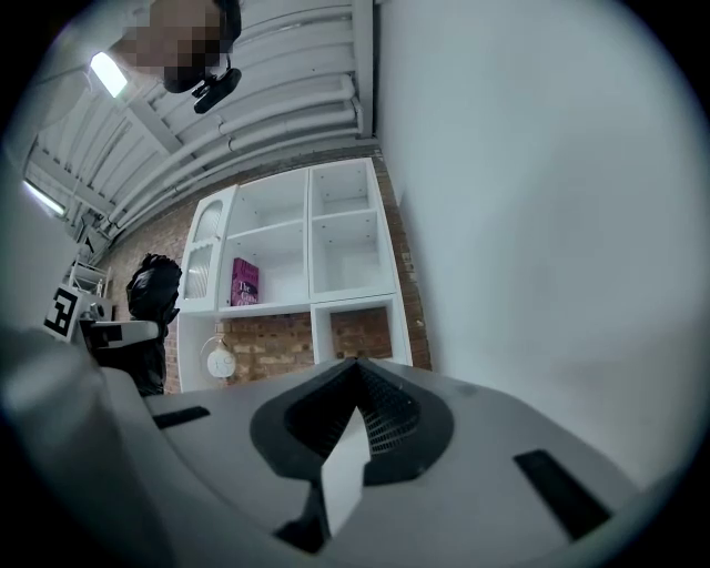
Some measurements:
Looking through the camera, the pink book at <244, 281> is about 714 mm away.
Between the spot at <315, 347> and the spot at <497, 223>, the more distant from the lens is the spot at <315, 347>.
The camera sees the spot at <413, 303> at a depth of 857 mm.
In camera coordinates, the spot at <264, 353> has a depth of 806 mm.
